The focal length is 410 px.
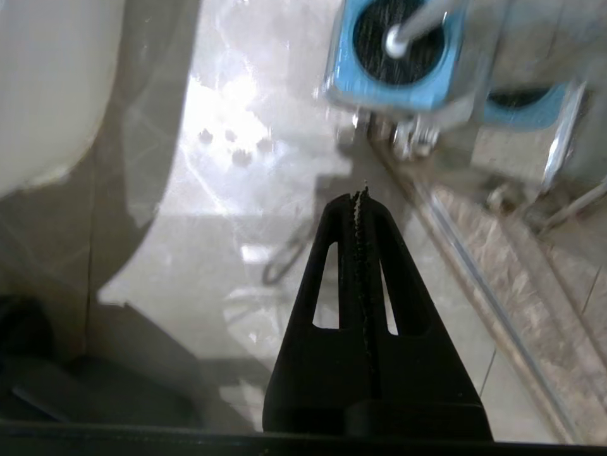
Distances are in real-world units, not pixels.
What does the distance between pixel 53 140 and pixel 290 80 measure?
279 millimetres

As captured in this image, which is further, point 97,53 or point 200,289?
point 200,289

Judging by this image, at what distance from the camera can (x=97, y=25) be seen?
1.459ft

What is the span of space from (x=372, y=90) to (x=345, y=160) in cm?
19.0

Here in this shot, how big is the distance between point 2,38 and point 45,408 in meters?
0.321

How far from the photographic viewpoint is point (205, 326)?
57.8 cm

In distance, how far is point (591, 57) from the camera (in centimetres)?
50.1

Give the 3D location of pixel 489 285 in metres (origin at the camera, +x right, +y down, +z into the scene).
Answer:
(0.262, 0.082, 0.567)

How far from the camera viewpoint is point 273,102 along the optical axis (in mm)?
518

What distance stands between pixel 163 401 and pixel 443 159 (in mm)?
483

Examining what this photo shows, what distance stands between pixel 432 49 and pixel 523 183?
169 millimetres

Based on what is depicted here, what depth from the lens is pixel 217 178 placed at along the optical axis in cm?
53.7

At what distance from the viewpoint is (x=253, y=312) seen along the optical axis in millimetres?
576

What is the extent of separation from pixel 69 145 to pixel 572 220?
1.660ft

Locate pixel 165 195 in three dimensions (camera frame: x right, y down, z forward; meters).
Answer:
(-0.180, -0.043, 0.539)

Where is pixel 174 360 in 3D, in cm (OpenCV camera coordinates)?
(-18.5, 19.0, 58.8)

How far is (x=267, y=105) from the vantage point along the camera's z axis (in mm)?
519

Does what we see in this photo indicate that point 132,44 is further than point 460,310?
No

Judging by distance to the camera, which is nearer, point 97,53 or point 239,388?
point 97,53

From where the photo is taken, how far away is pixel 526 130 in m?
0.233

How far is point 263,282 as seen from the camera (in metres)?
0.567
